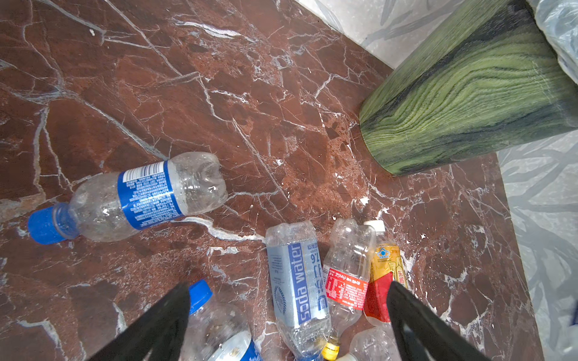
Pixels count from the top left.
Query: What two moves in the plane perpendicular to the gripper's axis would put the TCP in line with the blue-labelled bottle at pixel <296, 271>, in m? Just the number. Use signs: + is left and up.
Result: [-0.011, -0.096]
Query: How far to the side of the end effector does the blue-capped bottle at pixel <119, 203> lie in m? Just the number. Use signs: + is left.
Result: 0.143
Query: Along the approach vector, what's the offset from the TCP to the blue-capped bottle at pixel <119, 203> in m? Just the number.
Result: 0.088
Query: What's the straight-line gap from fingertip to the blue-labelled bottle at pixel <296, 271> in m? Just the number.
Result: 0.135
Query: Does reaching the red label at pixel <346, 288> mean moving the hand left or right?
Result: right
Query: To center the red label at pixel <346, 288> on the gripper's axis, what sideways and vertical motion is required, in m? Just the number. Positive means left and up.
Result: [-0.073, -0.132]
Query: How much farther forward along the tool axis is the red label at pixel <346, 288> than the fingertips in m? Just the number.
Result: 0.101
